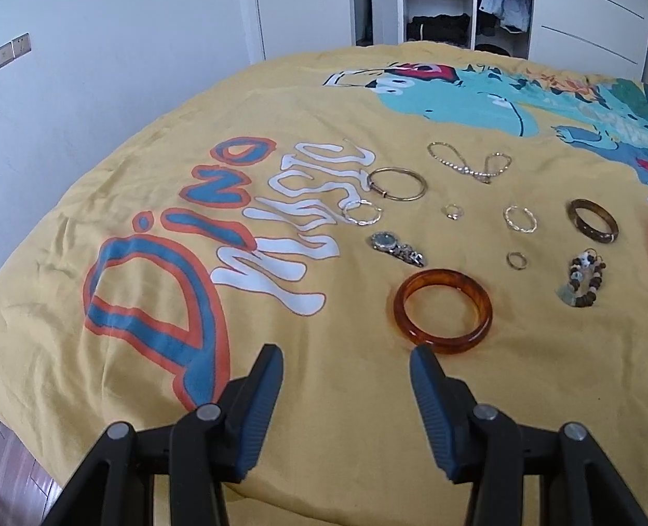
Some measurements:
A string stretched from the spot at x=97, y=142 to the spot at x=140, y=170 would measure 104.0 cm.
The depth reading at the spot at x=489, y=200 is 32.0 cm.
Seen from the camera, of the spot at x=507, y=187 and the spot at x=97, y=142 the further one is the spot at x=97, y=142.
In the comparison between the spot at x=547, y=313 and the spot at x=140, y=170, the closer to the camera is the spot at x=547, y=313.
